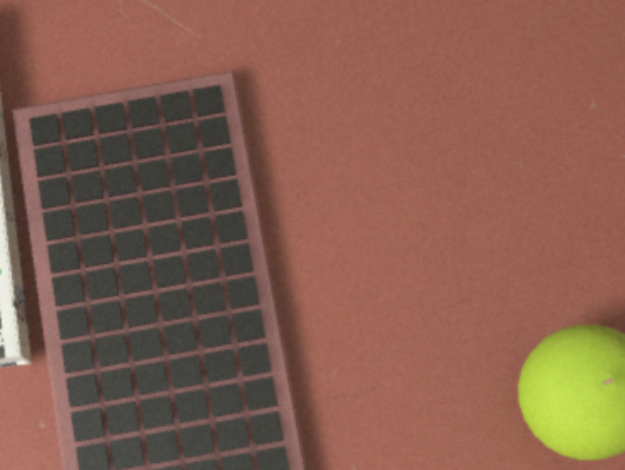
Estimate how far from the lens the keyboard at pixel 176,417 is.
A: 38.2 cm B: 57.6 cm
B

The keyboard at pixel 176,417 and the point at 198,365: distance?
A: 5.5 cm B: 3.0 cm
B

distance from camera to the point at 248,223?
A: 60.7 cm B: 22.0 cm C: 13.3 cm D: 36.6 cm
A

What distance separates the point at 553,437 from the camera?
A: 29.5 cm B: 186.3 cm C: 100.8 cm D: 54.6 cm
D

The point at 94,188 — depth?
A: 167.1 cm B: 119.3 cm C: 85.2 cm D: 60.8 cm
D

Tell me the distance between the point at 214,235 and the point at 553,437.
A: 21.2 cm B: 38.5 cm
A

